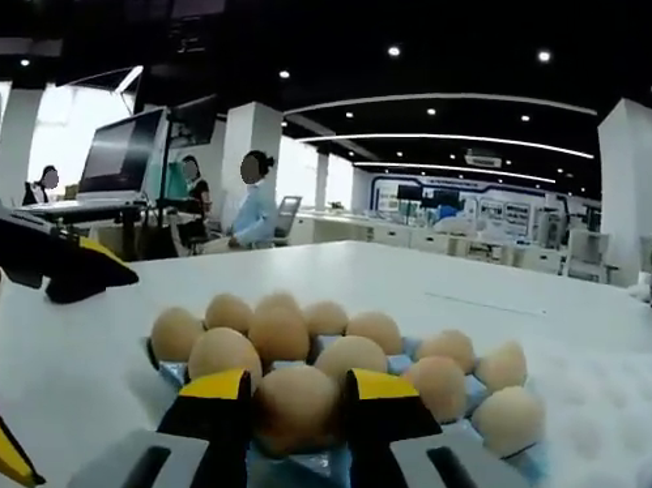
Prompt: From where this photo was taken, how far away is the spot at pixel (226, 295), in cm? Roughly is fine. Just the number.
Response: 20

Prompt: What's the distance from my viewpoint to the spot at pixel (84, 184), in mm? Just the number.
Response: 575

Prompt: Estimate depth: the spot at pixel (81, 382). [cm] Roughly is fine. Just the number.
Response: 12

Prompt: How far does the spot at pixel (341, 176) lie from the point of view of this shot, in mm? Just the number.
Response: 5995

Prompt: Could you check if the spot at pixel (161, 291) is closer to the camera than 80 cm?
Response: yes

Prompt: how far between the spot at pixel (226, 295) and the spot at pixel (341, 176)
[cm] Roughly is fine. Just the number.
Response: 601

